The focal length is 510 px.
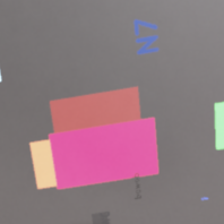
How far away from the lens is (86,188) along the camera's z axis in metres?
0.126

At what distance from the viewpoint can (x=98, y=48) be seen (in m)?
0.115

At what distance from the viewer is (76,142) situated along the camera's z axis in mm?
122

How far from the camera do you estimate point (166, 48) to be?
0.118 metres
